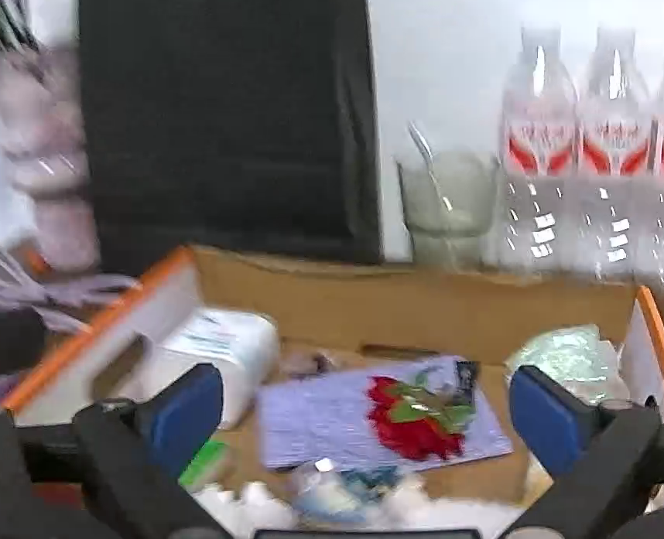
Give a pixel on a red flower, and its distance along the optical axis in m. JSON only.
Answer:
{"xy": [413, 420], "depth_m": 0.302}

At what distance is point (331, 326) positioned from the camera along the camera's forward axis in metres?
0.414

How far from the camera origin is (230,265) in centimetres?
41.9

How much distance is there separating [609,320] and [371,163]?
0.231 meters

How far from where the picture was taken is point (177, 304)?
408mm

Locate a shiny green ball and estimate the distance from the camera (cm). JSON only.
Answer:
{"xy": [568, 354], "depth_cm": 30.1}

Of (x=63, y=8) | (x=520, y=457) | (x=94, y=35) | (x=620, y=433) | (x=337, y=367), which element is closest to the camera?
(x=620, y=433)

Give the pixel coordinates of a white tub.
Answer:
[220, 354]

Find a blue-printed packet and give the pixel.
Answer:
[343,489]

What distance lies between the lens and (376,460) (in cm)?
30.5

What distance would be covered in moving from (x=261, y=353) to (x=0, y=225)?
60.8cm

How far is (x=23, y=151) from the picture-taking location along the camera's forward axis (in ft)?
1.664

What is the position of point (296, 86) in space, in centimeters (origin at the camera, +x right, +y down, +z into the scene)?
(-2.7, -13.2, 40.4)

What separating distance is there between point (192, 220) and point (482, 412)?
28.6 cm

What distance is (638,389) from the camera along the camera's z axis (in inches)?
11.89

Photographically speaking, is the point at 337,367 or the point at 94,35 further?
the point at 94,35

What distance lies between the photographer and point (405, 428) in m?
0.304

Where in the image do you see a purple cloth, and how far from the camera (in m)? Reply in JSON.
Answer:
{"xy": [336, 408], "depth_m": 0.340}

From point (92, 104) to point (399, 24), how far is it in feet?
0.912

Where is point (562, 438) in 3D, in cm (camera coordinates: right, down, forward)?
(4.4, 3.4, 10.3)

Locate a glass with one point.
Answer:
[448, 215]

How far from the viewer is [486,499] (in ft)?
0.914
